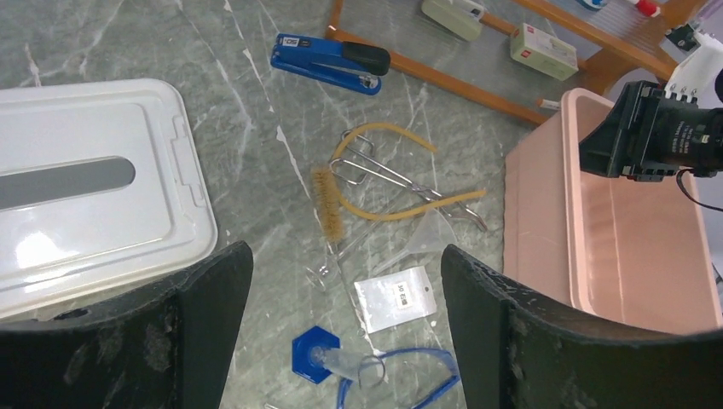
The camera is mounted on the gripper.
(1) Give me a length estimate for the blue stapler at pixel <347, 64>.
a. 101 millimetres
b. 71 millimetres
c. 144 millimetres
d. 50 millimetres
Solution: c
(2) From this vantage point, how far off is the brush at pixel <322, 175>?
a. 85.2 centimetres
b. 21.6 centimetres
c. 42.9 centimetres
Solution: c
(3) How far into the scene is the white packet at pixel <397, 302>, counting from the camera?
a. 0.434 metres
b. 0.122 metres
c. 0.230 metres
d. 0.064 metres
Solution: a
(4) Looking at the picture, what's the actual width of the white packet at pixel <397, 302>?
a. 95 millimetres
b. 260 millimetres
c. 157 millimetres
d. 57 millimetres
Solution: d
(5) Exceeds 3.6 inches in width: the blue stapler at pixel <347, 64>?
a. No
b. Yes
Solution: a
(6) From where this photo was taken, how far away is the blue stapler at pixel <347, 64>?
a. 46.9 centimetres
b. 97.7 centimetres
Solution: a
